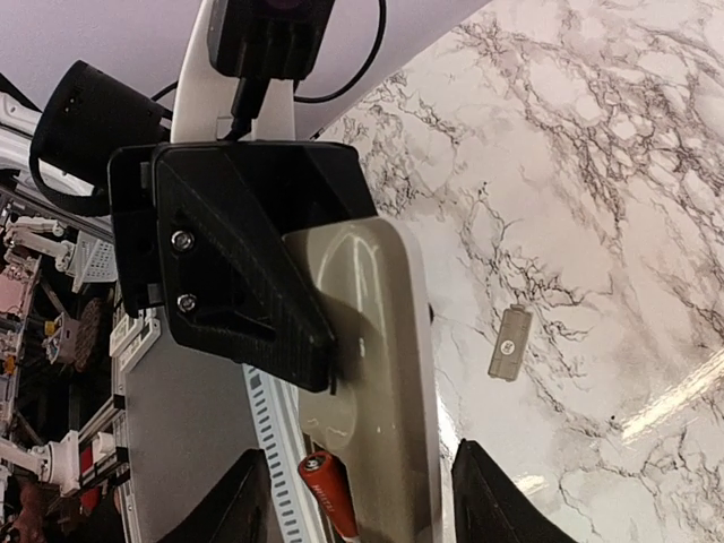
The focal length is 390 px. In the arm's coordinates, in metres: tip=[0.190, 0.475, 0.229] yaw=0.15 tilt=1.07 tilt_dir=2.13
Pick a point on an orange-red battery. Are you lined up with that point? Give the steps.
Orange-red battery: at (320, 470)
Spot straight below the gripper: (362, 463)
Offset right in the picture ≈ -0.006 m
Offset up in the picture ≈ -0.002 m
Picture right, in the arm's axes = (cos(yaw), sin(yaw)) = (cos(0.15), sin(0.15)) = (0.989, 0.149)
Picture up, in the arm's axes = (-sin(yaw), cos(yaw)) = (-0.149, 0.989)
Move = offset right · picture right + offset up · picture up = -0.006 · (0.989, 0.149) + (-0.002) · (-0.149, 0.989) = (-0.006, -0.003) m
Target = tip + move = (0.190, 0.475) + (-0.006, -0.003) = (0.184, 0.472) m
Length of the move = √((-0.006)² + (-0.003)²) = 0.007 m
Lined up (within 0.02 m)? 0.007 < 0.02, so yes
